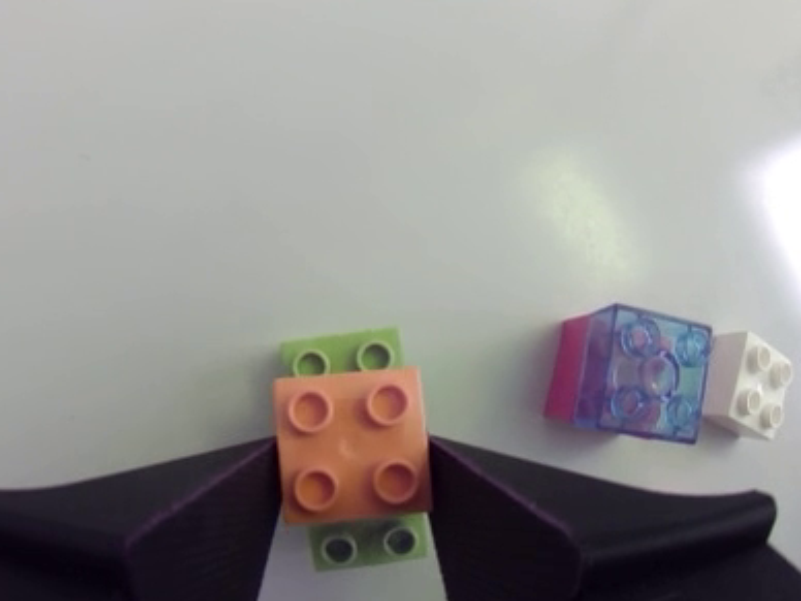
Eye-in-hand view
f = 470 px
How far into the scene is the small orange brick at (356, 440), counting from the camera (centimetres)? 9.8 centimetres
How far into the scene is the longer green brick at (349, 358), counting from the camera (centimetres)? 11.7 centimetres
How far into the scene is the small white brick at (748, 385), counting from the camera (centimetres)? 11.6 centimetres
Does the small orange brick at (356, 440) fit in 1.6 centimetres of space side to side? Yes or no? No
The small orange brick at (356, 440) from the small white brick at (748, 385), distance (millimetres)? 136 millimetres
